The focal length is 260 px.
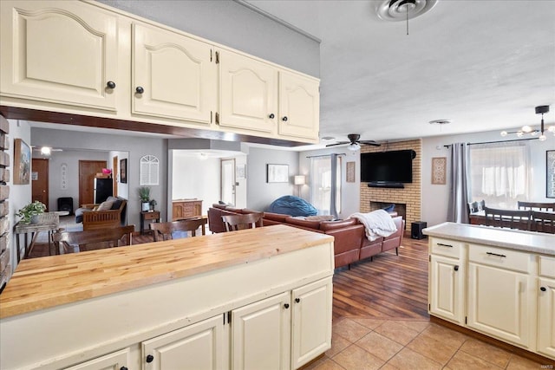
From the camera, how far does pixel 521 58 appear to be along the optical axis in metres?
2.30

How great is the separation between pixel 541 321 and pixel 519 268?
0.38 m

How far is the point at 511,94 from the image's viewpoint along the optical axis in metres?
3.22

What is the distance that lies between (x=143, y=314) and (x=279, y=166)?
8026mm

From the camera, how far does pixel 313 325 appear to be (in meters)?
1.85

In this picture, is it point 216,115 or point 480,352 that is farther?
point 480,352

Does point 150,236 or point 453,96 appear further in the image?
point 150,236

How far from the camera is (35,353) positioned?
951 mm

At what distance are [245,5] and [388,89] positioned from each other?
2065 mm

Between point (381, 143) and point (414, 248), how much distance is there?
3.10 m

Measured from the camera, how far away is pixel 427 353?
2117 mm

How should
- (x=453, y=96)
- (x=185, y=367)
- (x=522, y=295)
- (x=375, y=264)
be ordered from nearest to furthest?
(x=185, y=367)
(x=522, y=295)
(x=453, y=96)
(x=375, y=264)

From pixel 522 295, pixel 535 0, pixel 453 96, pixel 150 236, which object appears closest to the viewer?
pixel 535 0

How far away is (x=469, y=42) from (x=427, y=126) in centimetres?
343

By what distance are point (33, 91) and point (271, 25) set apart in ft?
4.91

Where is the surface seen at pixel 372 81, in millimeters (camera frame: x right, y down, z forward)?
(1051, -1142, 2920)

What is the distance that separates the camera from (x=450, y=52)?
2.22 metres

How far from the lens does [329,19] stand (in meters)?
1.82

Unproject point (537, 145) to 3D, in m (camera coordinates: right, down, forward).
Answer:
(4.79, -0.74, 4.86)

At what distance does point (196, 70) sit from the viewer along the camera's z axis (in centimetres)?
157

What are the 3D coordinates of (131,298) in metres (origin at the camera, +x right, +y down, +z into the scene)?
(-0.63, 0.49, 1.14)

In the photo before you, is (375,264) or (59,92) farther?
(375,264)

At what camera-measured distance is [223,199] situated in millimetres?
9719
